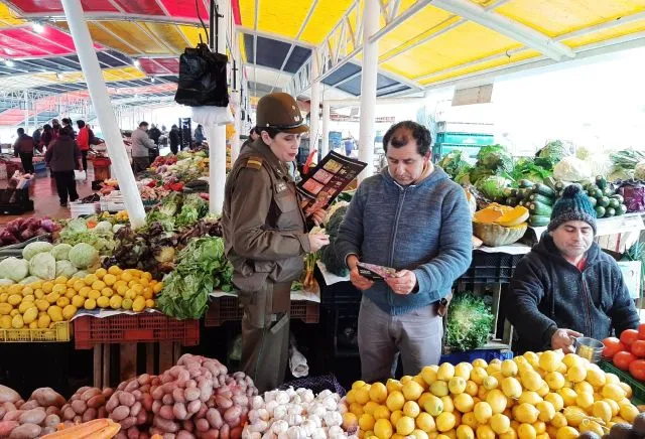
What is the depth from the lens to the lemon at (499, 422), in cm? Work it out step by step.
Edges: (488, 423), (510, 423)
Actual size across the view: about 7.1 cm
Size in the image = 510 - 488 = 22 px
Focal length: about 460 px
Depth = focal length * actual size / size in the image = 460 * 7.1 / 22 = 148.5 cm
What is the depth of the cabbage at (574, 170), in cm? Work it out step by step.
Edges: (553, 169), (591, 169)
Actual size across the view: about 34.0 cm
Size in the image = 591 - 553 = 38 px
Depth = focal length * actual size / size in the image = 460 * 34.0 / 38 = 411.6 cm
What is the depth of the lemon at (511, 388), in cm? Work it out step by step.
Edges: (512, 376), (512, 398)
Actual size across the view: about 7.4 cm
Size in the image = 398 - 376 = 22 px
Depth = focal length * actual size / size in the image = 460 * 7.4 / 22 = 154.7 cm
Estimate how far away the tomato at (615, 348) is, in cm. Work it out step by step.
Edges: (602, 349), (625, 349)
Actual size across the view: about 9.3 cm
Size in the image = 625 - 602 = 23 px
Depth = focal length * actual size / size in the image = 460 * 9.3 / 23 = 186.0 cm
